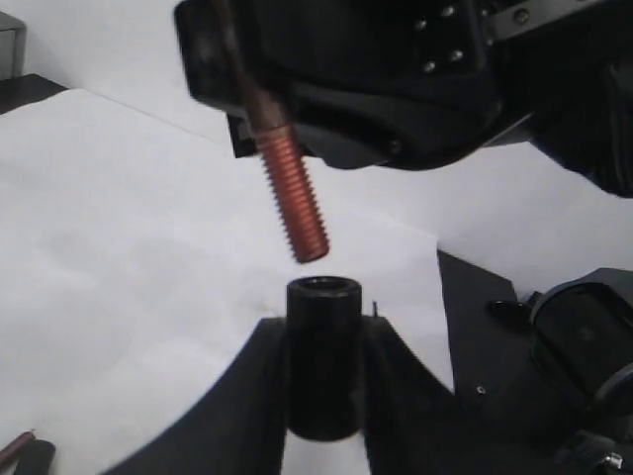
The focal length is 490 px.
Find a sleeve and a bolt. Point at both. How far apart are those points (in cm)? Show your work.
Sleeve: pixel (323, 380), depth ≈ 10.4 cm
Bolt: pixel (294, 198), depth ≈ 11.5 cm
Offset across the image ≈ 4.0 cm
Depth offset = 11.5 - 10.4 = 1.1 cm
Straight-line distance = √(offset across the image² + depth offset²) = √(4.0² + 1.1²) = 4.1 cm
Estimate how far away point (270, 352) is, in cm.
9.6
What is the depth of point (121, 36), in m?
0.586
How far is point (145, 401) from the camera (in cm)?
35.0
